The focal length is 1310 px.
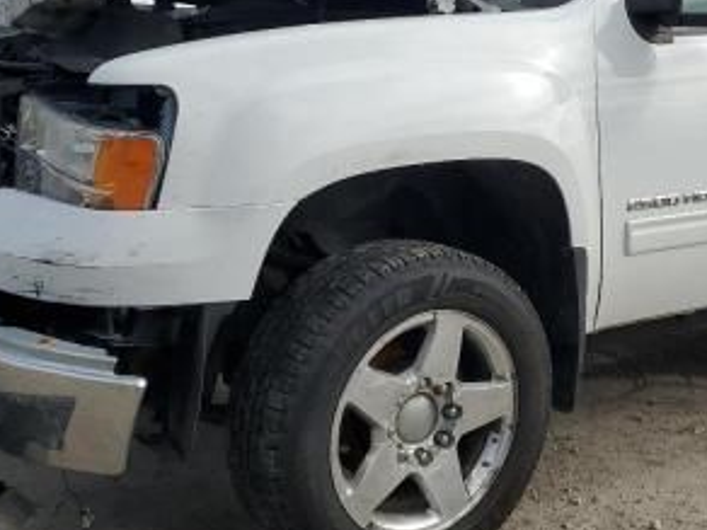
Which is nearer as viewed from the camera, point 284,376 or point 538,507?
point 284,376

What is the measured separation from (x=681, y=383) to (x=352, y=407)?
89.2 inches

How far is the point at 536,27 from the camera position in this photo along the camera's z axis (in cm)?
340

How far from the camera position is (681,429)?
448 centimetres

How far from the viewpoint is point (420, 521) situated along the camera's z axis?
3334 millimetres

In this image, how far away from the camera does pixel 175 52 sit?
2985 mm

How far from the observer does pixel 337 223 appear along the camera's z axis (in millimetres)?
3487

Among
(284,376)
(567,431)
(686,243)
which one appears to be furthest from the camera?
(567,431)

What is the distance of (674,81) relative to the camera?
362cm

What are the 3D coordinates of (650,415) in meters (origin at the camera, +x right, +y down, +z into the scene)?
(1.07, 0.54, 4.65)

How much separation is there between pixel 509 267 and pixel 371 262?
26.0 inches

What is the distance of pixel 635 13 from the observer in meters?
3.54

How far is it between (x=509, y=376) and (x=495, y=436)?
0.56 ft

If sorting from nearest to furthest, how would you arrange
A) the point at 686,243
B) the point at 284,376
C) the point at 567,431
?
the point at 284,376
the point at 686,243
the point at 567,431

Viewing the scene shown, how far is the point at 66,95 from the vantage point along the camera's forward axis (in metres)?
3.30

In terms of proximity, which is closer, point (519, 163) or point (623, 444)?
point (519, 163)

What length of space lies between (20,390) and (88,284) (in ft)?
0.86

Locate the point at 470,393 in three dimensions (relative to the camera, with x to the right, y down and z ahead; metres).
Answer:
(0.30, 0.32, 3.31)

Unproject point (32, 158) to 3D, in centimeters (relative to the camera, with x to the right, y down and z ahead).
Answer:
(-76, -26, 325)

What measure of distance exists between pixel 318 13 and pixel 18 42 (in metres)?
0.83

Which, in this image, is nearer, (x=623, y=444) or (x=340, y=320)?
(x=340, y=320)

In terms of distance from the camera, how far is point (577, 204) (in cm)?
343

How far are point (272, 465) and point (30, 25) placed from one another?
4.87 ft
